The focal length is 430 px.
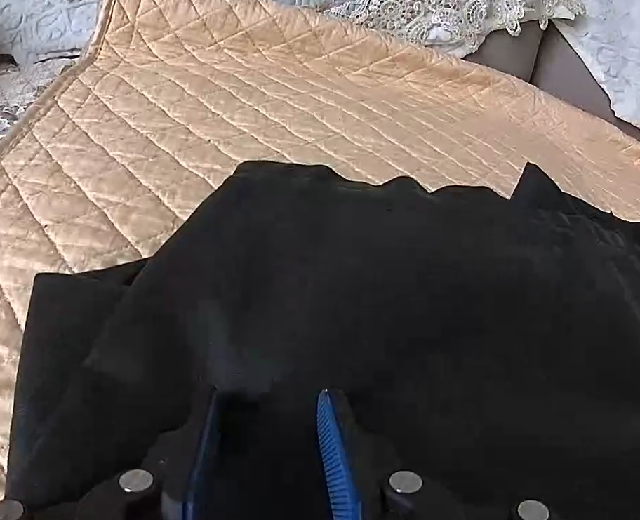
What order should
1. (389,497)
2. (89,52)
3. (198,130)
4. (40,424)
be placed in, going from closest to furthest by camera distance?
(389,497)
(40,424)
(198,130)
(89,52)

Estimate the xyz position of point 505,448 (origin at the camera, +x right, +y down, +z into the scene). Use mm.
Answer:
(61, 59, 120)

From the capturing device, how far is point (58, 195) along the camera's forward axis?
0.603 ft

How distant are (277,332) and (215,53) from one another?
1.084ft

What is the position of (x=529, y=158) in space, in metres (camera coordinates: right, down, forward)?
(0.201, -0.097, 0.370)

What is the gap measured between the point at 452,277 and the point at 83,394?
5.21 inches

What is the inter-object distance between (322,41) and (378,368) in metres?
0.358

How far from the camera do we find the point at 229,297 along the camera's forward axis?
13.8 centimetres

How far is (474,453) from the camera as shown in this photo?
0.118 m

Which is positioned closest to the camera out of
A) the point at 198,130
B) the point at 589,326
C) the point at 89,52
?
the point at 589,326

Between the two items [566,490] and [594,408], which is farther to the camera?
[594,408]

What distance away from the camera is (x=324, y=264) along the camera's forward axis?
155 mm

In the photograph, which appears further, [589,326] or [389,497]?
[589,326]

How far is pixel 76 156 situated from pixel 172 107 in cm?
8.8

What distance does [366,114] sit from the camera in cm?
33.7

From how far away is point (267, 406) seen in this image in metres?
0.116

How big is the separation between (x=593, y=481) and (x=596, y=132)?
523 mm

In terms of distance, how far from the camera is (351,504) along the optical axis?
72 mm

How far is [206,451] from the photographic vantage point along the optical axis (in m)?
0.085

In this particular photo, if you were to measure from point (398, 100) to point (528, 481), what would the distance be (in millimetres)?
349

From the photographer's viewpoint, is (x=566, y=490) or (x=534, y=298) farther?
(x=534, y=298)

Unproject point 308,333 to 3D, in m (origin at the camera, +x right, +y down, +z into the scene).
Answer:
(-0.003, 0.023, 0.134)

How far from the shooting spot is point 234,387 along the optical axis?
0.388 ft
